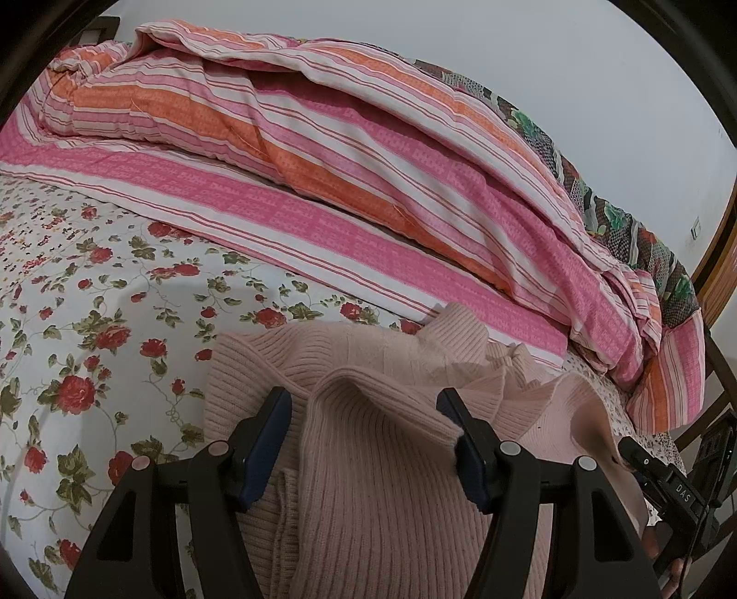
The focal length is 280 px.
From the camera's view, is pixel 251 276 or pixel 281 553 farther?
pixel 251 276

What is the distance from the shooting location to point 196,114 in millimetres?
196

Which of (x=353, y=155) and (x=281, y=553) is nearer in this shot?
(x=281, y=553)

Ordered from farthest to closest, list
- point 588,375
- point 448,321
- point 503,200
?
point 588,375 → point 503,200 → point 448,321

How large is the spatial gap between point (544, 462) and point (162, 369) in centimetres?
16.1

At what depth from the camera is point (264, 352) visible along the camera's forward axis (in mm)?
139

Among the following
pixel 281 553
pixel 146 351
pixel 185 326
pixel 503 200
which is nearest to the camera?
pixel 281 553

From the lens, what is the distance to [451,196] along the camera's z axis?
25.6 centimetres

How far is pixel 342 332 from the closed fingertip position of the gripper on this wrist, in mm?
50

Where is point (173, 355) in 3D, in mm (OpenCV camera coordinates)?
(-95, 18, 117)

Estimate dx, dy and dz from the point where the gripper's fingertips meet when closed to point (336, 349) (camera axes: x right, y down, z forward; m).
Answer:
(-0.016, -0.018, 0.029)

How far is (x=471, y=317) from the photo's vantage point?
0.23 meters

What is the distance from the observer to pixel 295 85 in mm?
201

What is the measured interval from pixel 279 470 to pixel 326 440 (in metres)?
0.02

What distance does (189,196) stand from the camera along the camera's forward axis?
208 millimetres

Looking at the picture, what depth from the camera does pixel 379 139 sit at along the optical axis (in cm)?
22.8

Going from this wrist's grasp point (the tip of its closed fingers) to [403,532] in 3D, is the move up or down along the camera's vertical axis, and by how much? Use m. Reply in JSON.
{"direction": "down", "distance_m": 0.047}

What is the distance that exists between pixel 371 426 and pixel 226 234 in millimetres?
185

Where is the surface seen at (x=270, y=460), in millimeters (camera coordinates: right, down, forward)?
(-32, 48, 85)

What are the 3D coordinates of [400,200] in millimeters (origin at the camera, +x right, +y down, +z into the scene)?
(36, -118, 259)

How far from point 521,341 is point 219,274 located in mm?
317

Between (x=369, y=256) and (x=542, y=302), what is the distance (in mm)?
248

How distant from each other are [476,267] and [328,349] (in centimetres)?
22.8

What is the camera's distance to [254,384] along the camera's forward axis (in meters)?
0.12

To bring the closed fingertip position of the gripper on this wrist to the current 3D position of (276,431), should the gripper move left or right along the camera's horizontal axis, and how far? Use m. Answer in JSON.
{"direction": "left", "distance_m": 0.032}

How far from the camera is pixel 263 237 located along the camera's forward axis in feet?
0.71

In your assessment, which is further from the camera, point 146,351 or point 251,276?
point 251,276
